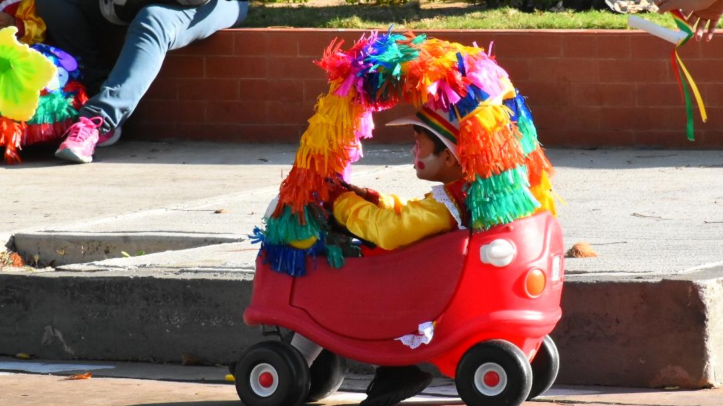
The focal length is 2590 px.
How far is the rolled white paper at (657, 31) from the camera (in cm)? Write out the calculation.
Edge pixels: (627, 21), (684, 39)
True size: about 20.6 cm
Size in pixels = sqrt((684 - 627)^2 + (39 - 21)^2) = 60 px
Depth = focal length * true size / size in pixels = 2590 * 20.6 / 60 = 889.2 cm
